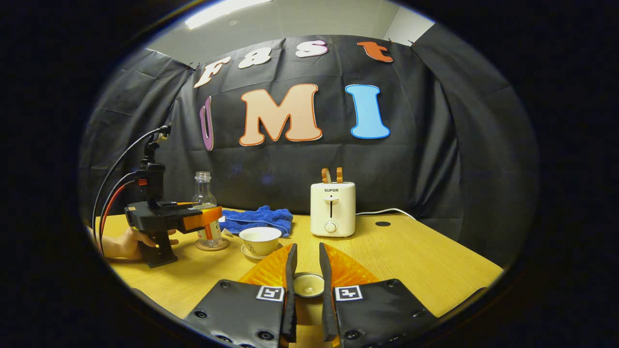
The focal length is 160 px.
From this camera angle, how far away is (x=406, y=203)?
566 mm

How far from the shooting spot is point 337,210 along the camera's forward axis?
0.393 m

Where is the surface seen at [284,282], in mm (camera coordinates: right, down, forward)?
(-16, 74, 75)

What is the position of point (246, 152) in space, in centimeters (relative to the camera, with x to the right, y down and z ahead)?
(-29.2, -13.3, 66.4)

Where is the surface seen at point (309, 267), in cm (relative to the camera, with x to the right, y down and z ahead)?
(-0.1, 19.5, 25.2)

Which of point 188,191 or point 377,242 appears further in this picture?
point 188,191

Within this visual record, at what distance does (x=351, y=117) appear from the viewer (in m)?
0.585

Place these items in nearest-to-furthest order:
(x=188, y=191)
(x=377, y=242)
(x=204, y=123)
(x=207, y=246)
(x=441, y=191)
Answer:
(x=207, y=246) < (x=377, y=242) < (x=441, y=191) < (x=204, y=123) < (x=188, y=191)

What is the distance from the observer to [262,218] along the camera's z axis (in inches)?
17.09

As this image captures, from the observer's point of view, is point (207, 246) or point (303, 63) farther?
point (303, 63)

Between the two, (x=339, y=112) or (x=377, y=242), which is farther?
(x=339, y=112)

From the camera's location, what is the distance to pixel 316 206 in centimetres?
41.7

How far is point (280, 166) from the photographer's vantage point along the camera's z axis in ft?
2.141

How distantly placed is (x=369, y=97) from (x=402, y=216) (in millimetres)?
604

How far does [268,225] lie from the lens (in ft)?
1.401

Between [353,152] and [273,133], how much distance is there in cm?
34.8

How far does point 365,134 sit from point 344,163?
0.538 ft

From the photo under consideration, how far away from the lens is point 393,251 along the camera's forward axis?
279 millimetres

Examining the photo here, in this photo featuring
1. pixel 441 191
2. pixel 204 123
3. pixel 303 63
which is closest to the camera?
pixel 441 191

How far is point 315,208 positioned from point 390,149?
1.354ft

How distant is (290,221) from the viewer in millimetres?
521

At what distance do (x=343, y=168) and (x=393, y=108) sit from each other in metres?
0.389

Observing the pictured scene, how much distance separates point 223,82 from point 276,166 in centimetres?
72.7
